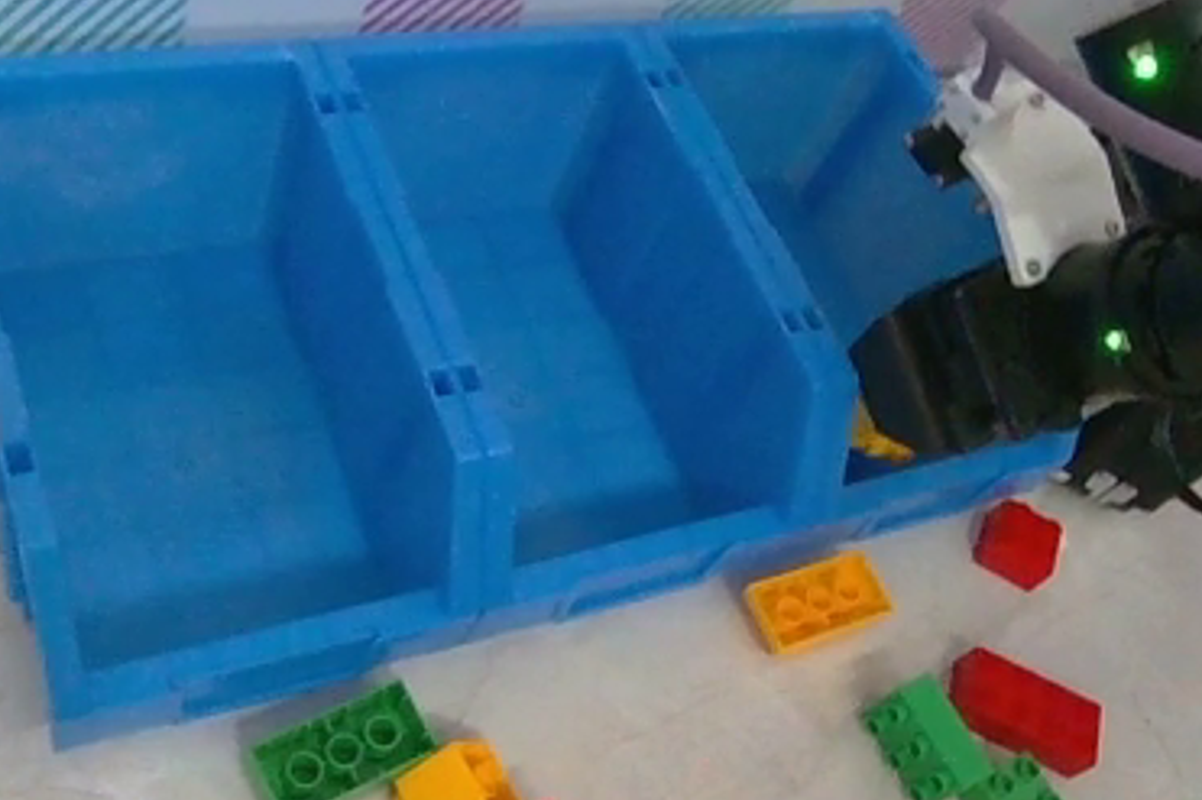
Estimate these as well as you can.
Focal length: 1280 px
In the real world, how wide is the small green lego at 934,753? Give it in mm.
35 mm
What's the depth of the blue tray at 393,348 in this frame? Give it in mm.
468 mm
